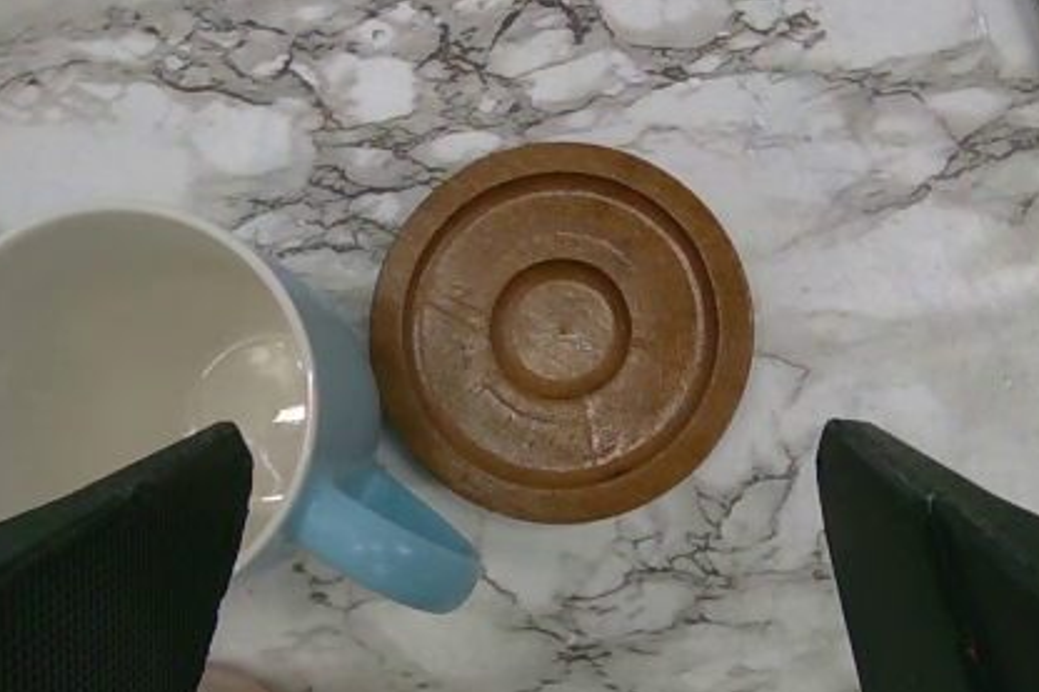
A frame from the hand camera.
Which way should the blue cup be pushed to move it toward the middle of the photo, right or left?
Right

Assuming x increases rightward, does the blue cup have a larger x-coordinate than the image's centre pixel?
No

